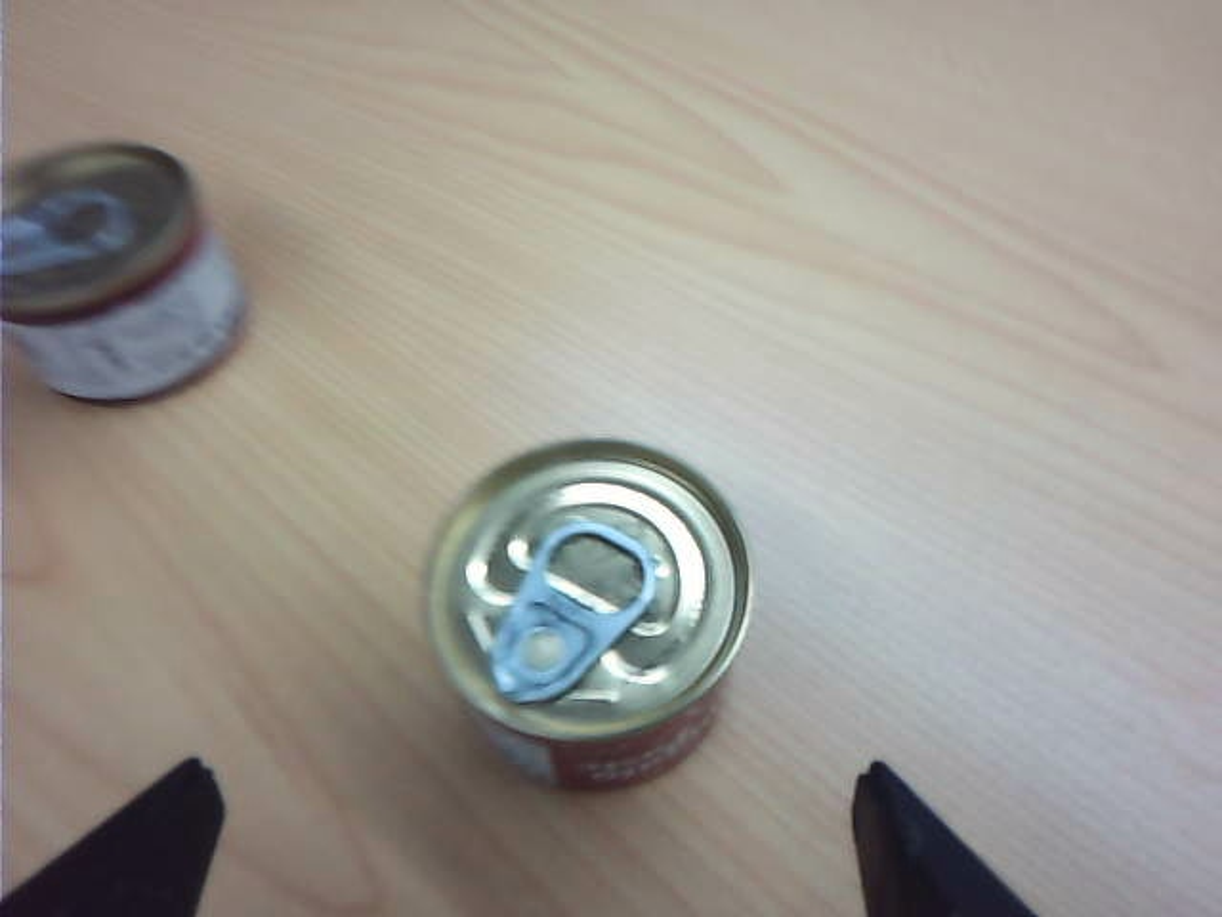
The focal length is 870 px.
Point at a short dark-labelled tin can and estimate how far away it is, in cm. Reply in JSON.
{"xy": [592, 572], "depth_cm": 15.0}
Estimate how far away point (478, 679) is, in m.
0.14
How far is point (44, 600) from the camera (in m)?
0.19
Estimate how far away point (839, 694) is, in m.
0.17
